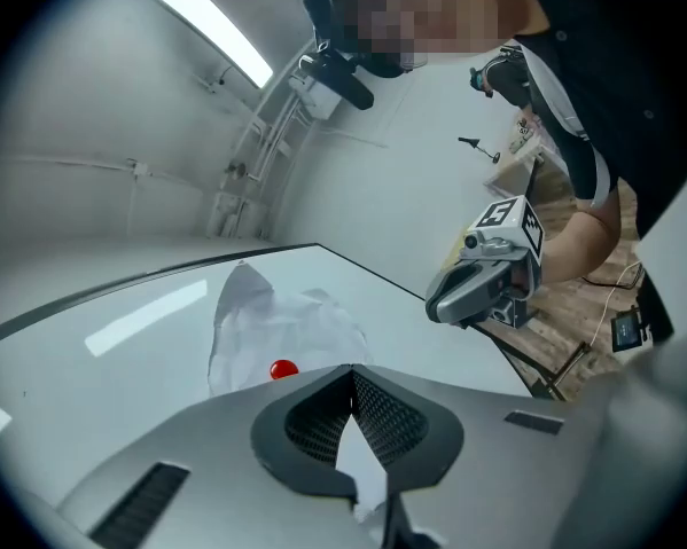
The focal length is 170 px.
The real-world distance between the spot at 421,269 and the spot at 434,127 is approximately 6.2 ft.
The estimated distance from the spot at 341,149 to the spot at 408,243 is 5.1 ft.
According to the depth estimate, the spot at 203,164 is 4.1 ft from the camera.
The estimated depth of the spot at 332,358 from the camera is 0.7 ft.
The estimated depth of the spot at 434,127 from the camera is 5.6 ft.
